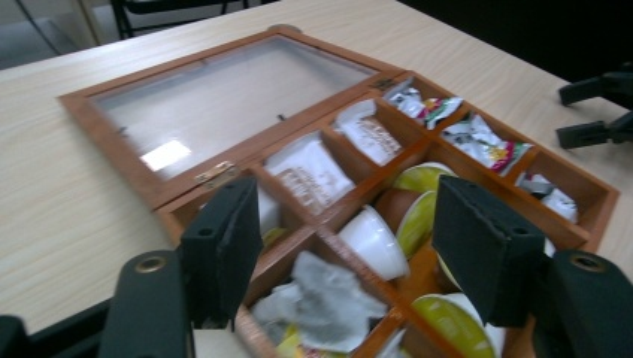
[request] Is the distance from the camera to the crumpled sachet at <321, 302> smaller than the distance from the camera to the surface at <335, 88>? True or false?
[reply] True
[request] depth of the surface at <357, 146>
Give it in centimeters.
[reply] ~24.1 cm
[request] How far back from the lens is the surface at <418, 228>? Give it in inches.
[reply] ~8.5 in
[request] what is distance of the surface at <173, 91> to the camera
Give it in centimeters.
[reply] ~31.7 cm
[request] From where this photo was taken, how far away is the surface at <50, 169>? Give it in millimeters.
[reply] ~253 mm
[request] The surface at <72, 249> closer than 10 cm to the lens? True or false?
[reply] False
